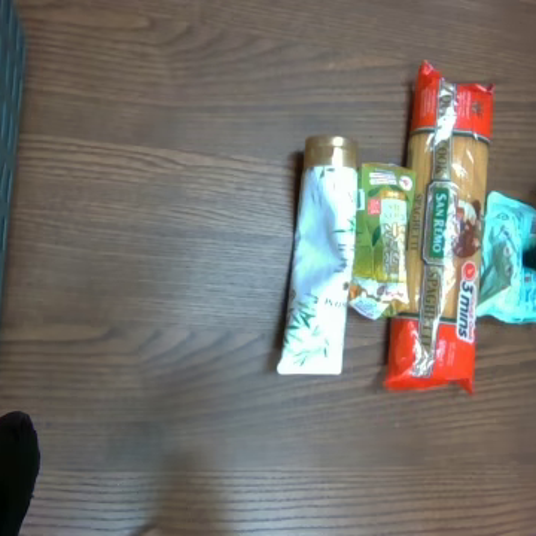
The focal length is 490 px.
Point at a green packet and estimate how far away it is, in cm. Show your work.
Pixel: (378, 298)
Edges: (377, 318), (386, 164)
Apparent size = sqrt((386 - 377)**2 + (318 - 164)**2) = 154 px
Physical size ~ 13.8 cm
Depth = focal length * physical size / apparent size = 490 * 13.8 / 154 = 43.9 cm
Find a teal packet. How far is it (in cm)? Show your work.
Pixel: (514, 222)
Edges: (511, 322), (521, 203)
Apparent size = sqrt((521 - 511)**2 + (322 - 203)**2) = 119 px
Physical size ~ 11.9 cm
Depth = focal length * physical size / apparent size = 490 * 11.9 / 119 = 49.0 cm
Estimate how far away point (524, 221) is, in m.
0.480
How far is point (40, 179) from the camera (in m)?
0.415
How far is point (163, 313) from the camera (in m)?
0.428
